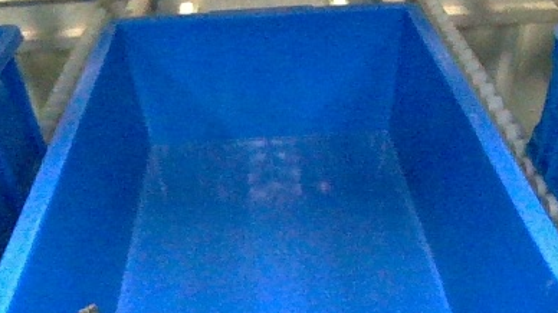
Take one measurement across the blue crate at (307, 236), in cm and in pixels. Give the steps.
Physical size ≈ 35.4 cm
Edge pixels: (0, 268), (557, 234)
Size in the image = √((557 − 0)² + (268 − 234)²) = 558 px
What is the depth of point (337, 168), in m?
0.719
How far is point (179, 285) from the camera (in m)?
0.574
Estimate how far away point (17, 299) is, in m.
0.346
